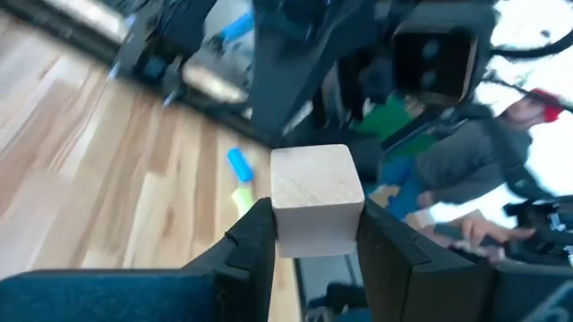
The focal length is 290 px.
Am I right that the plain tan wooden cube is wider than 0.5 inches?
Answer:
yes
